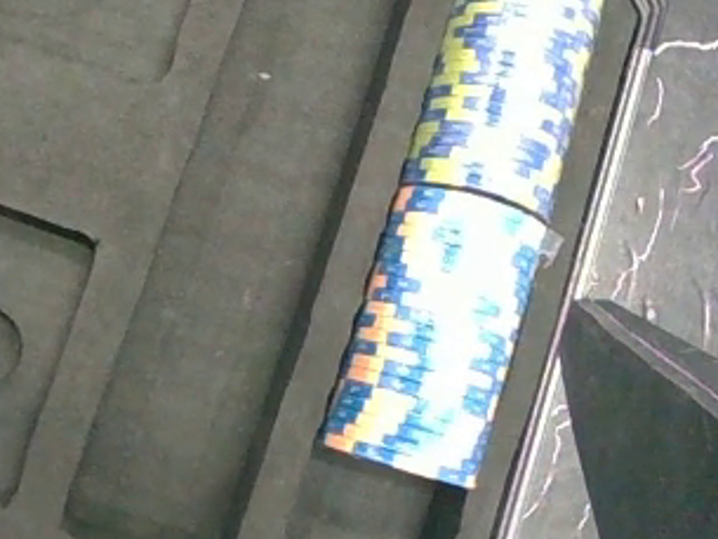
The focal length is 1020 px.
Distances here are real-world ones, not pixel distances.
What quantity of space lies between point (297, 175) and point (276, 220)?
13 mm

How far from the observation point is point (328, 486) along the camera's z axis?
27.2 centimetres

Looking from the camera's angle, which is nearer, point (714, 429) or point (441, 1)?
point (714, 429)

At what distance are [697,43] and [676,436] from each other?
0.859ft

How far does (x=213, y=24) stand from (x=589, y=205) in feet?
0.356

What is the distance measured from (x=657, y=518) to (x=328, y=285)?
14.5cm

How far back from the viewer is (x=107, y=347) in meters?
0.239

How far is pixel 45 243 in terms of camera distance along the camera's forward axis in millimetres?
248

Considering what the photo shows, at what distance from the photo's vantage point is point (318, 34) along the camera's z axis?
10.94 inches

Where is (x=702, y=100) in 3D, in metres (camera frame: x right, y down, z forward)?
(0.112, -0.056, 0.340)

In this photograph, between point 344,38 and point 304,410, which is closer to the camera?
point 304,410

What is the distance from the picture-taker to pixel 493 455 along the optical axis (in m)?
0.260

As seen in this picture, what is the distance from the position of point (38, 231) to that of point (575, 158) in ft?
0.455

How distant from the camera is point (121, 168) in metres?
0.242

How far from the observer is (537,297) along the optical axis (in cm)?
26.5

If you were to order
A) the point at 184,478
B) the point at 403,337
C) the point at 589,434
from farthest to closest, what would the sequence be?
1. the point at 184,478
2. the point at 403,337
3. the point at 589,434

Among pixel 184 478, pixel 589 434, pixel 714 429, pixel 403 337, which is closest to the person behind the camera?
pixel 714 429

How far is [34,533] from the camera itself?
0.234m

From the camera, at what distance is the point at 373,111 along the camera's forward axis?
10.35 inches

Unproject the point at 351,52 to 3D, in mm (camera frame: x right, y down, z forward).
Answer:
(-2, -60, 279)

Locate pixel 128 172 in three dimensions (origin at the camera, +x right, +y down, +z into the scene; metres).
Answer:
(-0.056, -0.023, 0.243)

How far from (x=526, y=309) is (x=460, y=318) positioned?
2.7 cm

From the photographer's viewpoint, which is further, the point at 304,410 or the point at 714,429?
the point at 304,410
